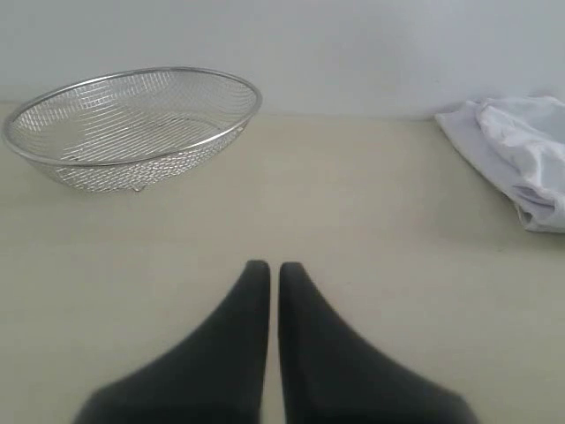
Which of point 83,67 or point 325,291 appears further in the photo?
point 83,67

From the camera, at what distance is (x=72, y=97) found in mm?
575

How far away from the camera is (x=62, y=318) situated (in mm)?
331

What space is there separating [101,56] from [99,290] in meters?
0.402

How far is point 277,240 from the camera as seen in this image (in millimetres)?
428

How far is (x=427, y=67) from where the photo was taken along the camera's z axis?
2.170 feet

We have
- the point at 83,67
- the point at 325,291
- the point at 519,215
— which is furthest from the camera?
the point at 83,67

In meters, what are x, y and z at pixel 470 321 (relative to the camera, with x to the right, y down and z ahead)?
(0.157, 0.106, 0.362)

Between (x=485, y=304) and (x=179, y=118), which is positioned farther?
(x=179, y=118)

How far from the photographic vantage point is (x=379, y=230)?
0.456 m

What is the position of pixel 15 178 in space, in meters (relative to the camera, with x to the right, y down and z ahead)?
(-0.293, -0.015, 0.484)

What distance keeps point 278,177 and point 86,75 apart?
13.53 inches

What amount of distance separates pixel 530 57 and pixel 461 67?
0.102m

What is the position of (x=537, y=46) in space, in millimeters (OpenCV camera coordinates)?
(378, -216, 648)

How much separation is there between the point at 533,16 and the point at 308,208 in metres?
0.441

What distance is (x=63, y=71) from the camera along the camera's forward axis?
641 millimetres

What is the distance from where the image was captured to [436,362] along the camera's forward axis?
12.76 inches

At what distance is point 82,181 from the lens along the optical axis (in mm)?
435

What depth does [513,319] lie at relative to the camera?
0.368 meters

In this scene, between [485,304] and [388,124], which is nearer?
[485,304]

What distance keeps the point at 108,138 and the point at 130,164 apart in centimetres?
19.0

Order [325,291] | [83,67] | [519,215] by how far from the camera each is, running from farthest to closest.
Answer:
[83,67] → [519,215] → [325,291]

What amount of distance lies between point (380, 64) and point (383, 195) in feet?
0.787
